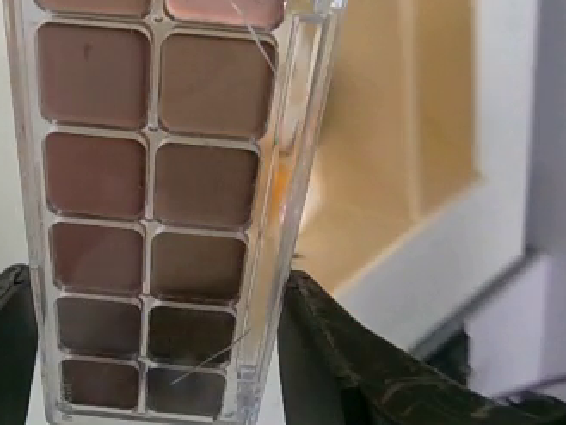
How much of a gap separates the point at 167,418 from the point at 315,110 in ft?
0.263

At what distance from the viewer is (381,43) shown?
14.78 inches

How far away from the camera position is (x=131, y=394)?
14.7 centimetres

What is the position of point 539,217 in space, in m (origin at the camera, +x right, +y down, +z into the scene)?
(0.280, 0.005, 0.795)

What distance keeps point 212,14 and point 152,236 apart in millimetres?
44

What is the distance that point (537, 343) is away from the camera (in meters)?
0.845

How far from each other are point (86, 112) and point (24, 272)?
0.040m

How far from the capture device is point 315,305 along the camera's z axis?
12.0 cm

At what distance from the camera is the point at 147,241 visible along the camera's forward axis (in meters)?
0.125

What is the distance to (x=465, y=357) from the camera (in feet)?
2.214

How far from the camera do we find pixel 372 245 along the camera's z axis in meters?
0.395

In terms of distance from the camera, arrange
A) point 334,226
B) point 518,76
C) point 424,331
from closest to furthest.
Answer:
1. point 334,226
2. point 424,331
3. point 518,76

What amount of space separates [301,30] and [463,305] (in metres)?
0.602

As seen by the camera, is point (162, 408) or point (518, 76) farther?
point (518, 76)

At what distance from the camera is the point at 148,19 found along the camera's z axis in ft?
0.334

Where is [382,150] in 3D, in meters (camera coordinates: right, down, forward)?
(0.057, -0.036, 0.406)

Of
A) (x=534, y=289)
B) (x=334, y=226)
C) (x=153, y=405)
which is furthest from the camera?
(x=534, y=289)

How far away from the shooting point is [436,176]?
464mm

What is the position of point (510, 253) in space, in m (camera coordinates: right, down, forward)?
(0.230, 0.042, 0.733)

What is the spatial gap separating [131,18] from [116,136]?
0.069 feet

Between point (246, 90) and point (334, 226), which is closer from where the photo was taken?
point (246, 90)

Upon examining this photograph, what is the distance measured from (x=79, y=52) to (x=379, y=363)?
0.065 m

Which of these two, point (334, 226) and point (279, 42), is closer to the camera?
point (279, 42)
